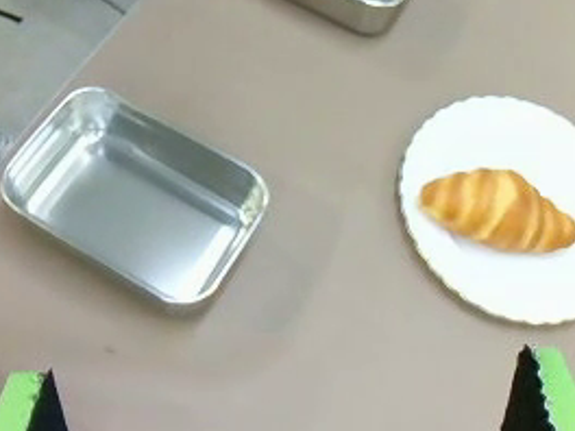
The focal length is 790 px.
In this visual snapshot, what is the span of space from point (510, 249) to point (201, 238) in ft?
0.840

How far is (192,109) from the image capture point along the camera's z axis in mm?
684

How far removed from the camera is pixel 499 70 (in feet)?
2.505

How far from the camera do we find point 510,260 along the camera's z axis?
0.659 meters

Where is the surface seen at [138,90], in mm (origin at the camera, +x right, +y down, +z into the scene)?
(-131, -110, 683)

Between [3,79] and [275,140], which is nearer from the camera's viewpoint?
[275,140]

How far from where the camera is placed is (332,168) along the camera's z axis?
2.234 ft

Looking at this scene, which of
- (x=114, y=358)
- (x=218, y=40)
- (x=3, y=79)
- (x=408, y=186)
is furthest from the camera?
(x=3, y=79)

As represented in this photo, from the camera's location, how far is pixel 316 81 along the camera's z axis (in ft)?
2.364

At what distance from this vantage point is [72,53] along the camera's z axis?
175.7 centimetres

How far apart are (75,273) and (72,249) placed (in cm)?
3.5

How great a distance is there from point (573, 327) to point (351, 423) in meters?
0.217

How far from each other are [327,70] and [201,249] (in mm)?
220

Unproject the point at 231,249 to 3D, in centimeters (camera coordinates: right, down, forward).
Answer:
(-4.2, 2.6, 60.3)

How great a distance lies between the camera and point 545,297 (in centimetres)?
64.3

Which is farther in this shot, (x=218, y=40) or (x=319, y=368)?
(x=218, y=40)

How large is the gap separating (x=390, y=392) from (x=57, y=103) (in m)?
0.371

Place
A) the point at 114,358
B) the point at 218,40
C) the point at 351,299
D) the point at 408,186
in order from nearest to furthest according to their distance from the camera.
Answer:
the point at 114,358, the point at 351,299, the point at 408,186, the point at 218,40

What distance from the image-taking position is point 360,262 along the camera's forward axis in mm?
645

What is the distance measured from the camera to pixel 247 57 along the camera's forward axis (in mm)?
720

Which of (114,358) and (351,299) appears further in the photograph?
(351,299)

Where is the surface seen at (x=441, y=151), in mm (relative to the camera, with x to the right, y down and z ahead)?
(137, -56, 693)

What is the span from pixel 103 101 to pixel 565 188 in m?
0.418
